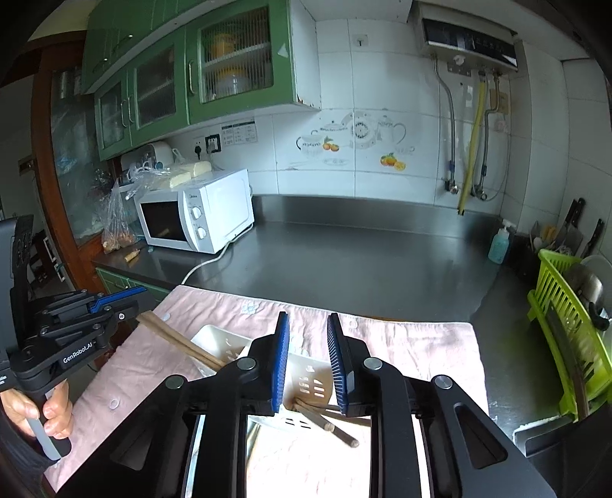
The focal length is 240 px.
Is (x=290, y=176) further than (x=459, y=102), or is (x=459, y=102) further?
(x=290, y=176)

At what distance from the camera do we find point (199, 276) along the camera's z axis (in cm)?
68.6

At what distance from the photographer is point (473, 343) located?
38.2 cm

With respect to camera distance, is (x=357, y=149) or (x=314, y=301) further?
(x=357, y=149)

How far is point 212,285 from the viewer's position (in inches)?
25.32

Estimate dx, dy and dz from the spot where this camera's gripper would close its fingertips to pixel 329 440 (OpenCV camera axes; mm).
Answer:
(34, 230, 145)

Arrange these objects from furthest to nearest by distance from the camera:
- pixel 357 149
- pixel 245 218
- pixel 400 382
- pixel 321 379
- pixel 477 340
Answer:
1. pixel 245 218
2. pixel 357 149
3. pixel 477 340
4. pixel 321 379
5. pixel 400 382

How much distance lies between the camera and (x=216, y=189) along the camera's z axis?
73.3 cm

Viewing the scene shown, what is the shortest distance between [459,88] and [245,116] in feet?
2.703

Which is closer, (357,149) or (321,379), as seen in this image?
(321,379)

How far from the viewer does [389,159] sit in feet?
2.610

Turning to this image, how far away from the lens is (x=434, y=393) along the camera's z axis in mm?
61

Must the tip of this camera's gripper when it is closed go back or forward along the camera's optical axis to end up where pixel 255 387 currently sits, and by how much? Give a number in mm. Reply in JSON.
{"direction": "back", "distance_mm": 59}

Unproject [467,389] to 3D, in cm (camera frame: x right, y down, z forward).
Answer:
(29.4, 23.1, 30.3)

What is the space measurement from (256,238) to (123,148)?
75.7 cm

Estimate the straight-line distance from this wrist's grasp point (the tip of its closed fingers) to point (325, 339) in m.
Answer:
0.345

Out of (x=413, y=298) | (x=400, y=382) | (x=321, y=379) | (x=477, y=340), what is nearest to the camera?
(x=400, y=382)

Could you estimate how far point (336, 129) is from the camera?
79.2cm

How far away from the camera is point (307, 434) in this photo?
27.2 cm

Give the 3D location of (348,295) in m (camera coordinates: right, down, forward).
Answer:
(0.109, 0.088, 0.580)

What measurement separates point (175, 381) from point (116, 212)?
125.1 cm

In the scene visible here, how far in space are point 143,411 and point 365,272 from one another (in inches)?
25.87

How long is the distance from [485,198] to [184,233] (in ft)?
3.710

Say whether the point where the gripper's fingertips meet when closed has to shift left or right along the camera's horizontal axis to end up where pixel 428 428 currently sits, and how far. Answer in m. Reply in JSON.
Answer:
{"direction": "right", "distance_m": 0.040}

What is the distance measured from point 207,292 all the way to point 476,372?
66.3 centimetres

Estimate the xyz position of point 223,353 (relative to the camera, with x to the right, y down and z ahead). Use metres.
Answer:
(-0.122, 0.137, 0.316)

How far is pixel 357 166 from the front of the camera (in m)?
0.849
